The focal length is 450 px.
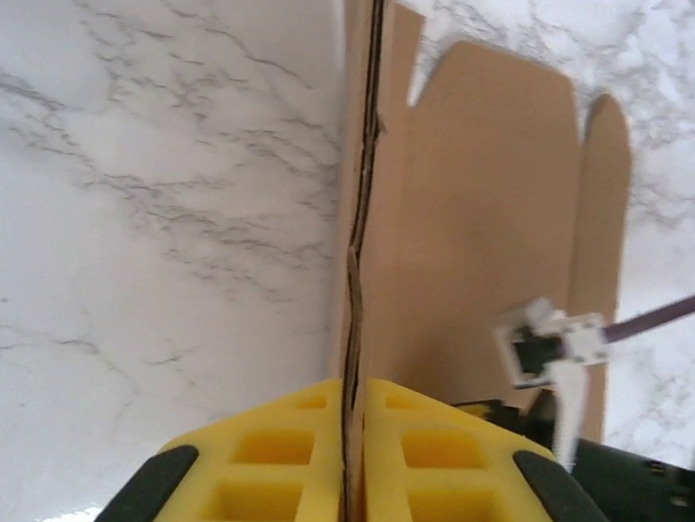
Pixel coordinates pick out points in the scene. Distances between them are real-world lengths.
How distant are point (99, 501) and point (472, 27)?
13.84 inches

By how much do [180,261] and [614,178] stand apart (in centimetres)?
34.2

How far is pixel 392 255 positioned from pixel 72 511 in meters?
0.21

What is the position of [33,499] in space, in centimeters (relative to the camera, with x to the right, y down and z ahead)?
(-14.7, 11.2, 21.0)

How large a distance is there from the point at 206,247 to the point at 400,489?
0.653ft

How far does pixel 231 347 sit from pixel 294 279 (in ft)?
0.17

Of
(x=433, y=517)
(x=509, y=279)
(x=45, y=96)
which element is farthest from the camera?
(x=509, y=279)

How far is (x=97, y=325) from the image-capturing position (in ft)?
0.71

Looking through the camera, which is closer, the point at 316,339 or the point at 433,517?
the point at 433,517

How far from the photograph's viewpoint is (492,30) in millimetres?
303

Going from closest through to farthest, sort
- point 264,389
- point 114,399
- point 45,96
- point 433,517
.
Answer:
point 433,517, point 45,96, point 114,399, point 264,389

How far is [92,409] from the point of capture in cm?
21.8

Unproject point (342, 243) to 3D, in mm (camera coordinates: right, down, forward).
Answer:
(-3, -11, 268)

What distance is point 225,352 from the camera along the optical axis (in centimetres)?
24.3

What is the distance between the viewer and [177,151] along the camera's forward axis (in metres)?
0.23

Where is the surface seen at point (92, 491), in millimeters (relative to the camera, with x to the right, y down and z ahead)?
(-126, 113, 220)

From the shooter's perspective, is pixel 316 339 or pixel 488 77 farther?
pixel 488 77

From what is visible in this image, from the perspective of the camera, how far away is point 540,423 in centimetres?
23.7

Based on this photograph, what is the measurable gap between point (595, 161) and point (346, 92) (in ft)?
0.73

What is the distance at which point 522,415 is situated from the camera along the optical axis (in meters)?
0.25

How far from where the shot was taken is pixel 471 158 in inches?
11.84

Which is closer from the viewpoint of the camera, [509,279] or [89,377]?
[89,377]

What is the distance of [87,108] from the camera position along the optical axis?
207 millimetres
